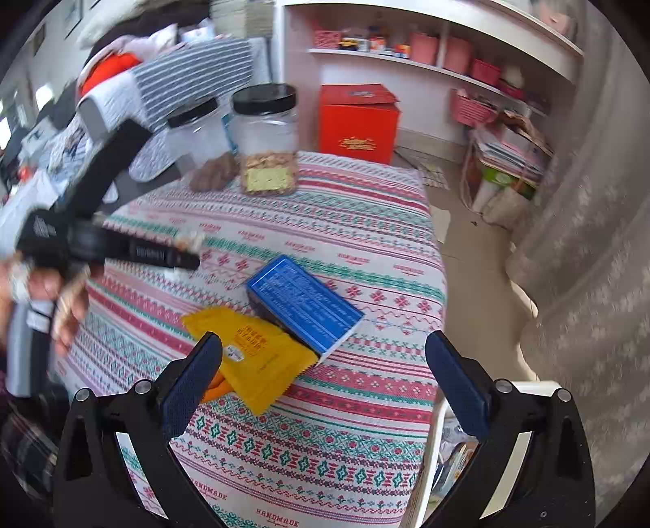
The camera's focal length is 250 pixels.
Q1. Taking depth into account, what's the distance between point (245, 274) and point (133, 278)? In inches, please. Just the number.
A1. 7.2

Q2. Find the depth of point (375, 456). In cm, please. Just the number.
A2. 17.8

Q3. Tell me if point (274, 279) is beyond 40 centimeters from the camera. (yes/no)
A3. no

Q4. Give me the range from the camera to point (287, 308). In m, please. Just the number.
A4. 0.230

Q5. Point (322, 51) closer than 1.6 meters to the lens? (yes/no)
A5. yes

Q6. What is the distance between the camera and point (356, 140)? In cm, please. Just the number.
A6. 75.5

